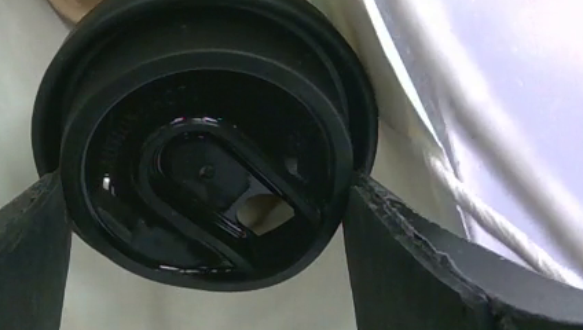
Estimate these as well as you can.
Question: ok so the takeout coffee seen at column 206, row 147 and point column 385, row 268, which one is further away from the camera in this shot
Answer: takeout coffee seen at column 206, row 147

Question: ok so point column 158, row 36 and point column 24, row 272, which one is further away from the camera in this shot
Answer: point column 158, row 36

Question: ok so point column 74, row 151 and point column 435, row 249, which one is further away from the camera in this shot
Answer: point column 74, row 151

